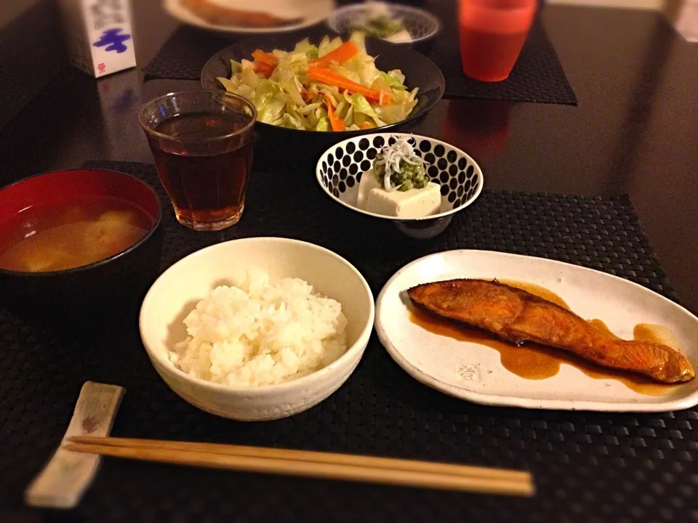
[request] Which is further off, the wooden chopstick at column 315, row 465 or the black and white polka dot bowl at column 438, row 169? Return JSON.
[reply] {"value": "black and white polka dot bowl"}
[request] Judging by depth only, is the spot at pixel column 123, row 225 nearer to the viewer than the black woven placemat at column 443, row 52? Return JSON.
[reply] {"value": true}
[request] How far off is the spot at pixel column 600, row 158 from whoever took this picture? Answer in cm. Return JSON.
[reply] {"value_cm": 63.6}
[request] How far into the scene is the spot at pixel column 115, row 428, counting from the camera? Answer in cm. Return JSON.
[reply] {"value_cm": 39.7}
